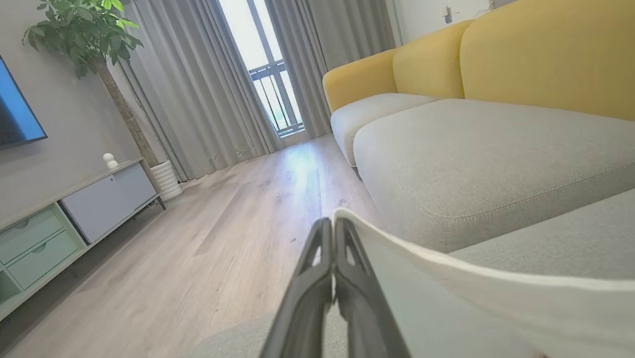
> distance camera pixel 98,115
276.9 cm.
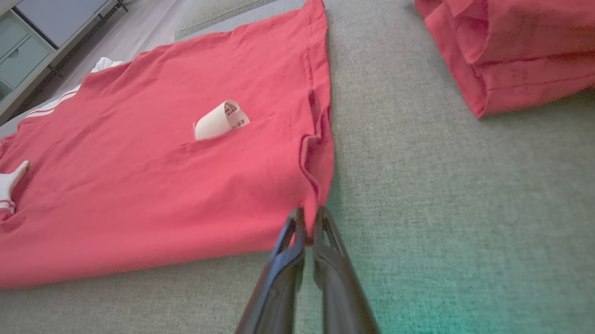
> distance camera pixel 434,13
14.1 cm.
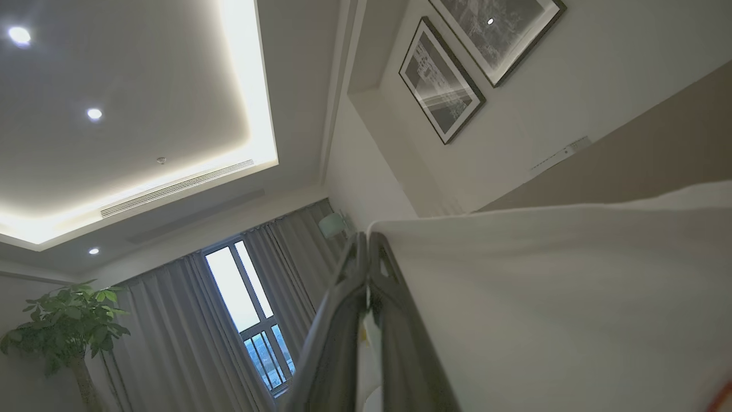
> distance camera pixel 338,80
207.3 cm.
